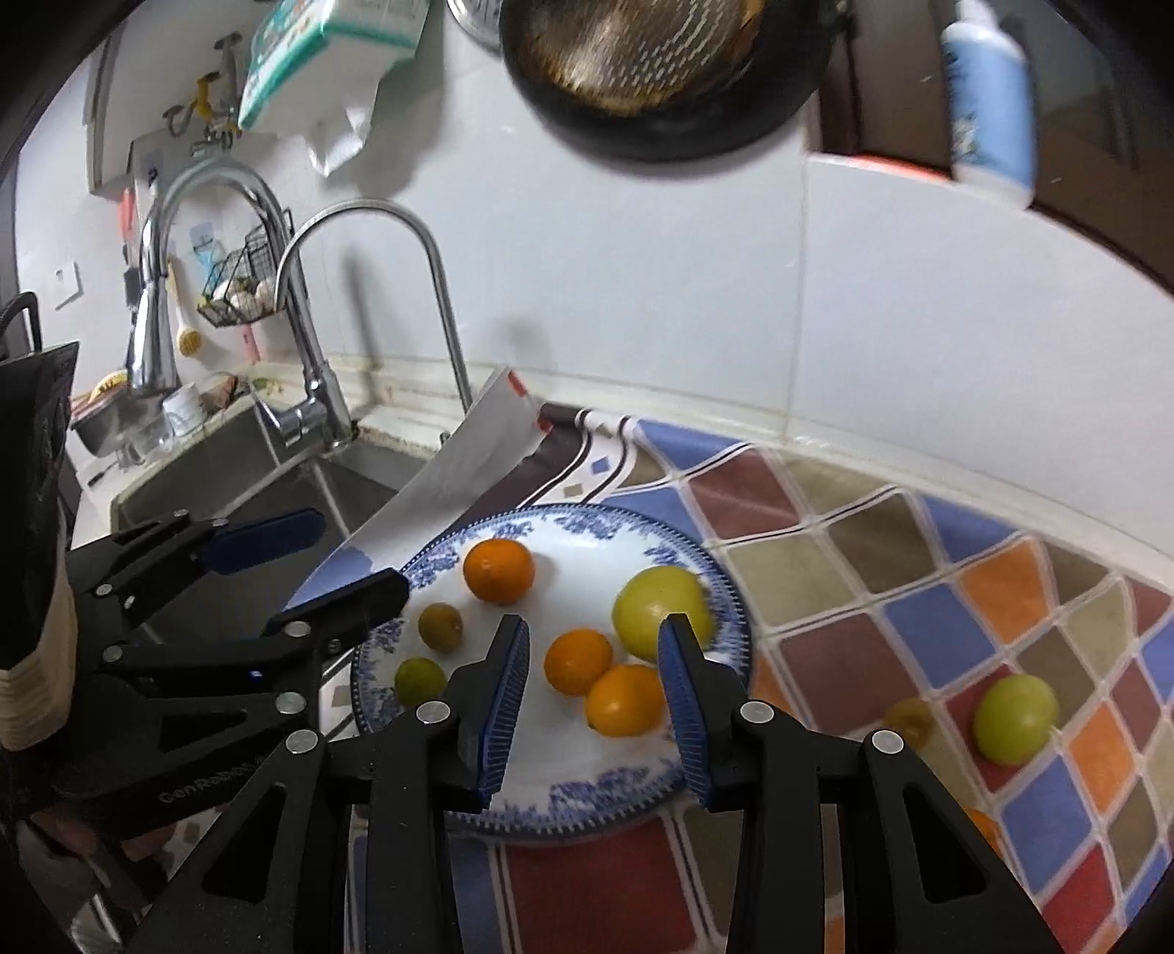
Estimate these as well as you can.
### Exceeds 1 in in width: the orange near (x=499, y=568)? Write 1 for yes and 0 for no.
1

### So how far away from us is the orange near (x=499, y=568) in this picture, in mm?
249 mm.

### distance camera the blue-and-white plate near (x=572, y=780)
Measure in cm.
17.4 cm.

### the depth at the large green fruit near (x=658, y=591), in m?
0.209 m.

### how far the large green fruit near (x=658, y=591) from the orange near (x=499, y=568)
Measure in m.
0.093 m.

